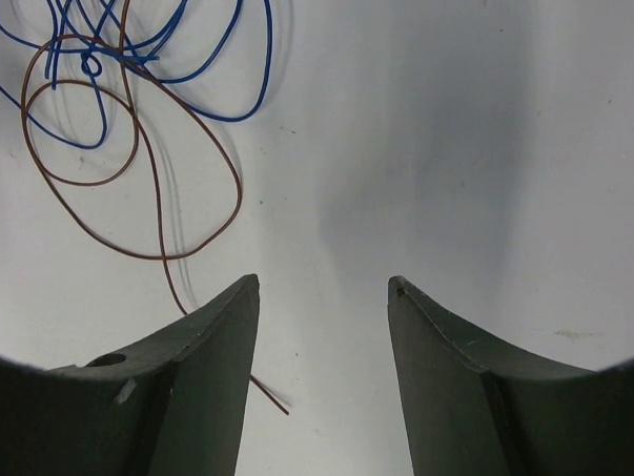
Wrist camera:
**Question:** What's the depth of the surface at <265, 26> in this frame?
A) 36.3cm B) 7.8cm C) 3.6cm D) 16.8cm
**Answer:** D)

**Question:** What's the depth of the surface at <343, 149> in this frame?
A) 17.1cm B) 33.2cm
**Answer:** A)

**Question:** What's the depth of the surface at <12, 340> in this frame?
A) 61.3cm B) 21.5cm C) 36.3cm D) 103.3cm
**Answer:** C)

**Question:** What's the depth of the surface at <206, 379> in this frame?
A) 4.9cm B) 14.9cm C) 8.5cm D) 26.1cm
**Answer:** C)

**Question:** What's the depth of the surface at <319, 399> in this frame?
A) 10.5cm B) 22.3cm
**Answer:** B)

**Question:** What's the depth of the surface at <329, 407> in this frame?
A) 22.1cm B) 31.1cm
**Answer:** A)

